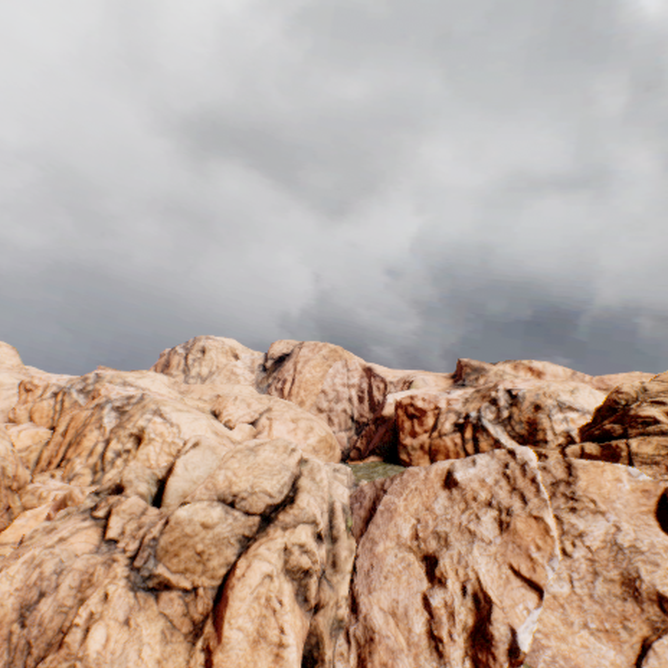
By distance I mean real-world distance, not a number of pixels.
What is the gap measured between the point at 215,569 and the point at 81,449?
51743 mm

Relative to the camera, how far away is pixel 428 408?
2837 inches

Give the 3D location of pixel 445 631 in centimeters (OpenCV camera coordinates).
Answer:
(258, 692, 1019)

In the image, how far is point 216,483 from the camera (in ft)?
40.9

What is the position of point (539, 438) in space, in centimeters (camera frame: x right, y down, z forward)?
(2716, 1417, 5927)

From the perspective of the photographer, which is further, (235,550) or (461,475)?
(461,475)

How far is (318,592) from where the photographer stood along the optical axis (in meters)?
11.1

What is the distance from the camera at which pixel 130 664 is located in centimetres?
965

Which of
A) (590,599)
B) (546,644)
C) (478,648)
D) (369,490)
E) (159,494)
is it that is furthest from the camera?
(159,494)

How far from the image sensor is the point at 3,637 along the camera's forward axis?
10.4 metres

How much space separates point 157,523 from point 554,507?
11391 mm

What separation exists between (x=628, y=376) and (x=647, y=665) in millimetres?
79478

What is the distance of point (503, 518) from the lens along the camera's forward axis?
11296mm

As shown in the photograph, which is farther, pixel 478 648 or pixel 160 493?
pixel 160 493

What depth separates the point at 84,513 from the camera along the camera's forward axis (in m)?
15.4

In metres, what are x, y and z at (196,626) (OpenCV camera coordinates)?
(-3.21, 6.94, 10.55)

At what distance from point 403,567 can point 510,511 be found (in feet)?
10.1

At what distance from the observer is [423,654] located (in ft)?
33.3

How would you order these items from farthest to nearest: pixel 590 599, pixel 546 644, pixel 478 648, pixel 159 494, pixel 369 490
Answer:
1. pixel 159 494
2. pixel 369 490
3. pixel 590 599
4. pixel 546 644
5. pixel 478 648

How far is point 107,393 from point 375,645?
64.3 meters

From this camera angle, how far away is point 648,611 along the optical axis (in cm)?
1062

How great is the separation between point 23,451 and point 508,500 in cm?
6596

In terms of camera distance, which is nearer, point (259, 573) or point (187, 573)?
point (259, 573)
